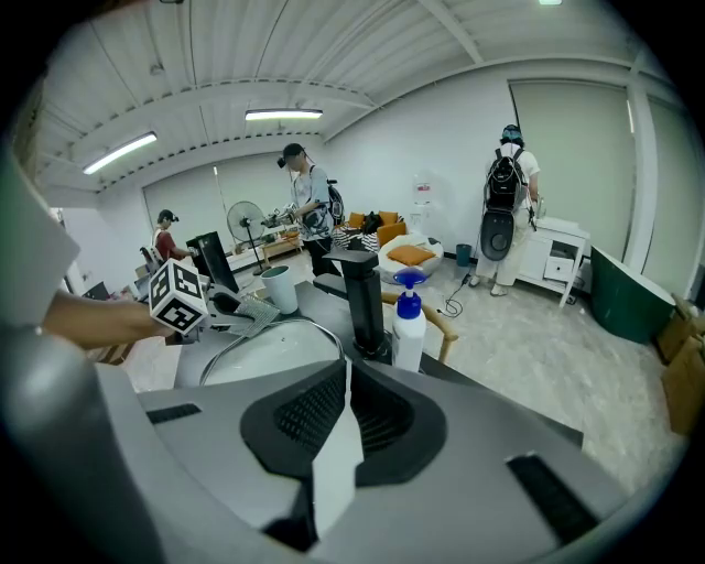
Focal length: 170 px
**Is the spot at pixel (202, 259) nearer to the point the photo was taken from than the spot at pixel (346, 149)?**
Yes.

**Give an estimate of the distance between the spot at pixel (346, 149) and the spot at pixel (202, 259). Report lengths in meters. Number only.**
3.63

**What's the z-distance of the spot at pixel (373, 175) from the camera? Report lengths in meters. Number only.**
3.02

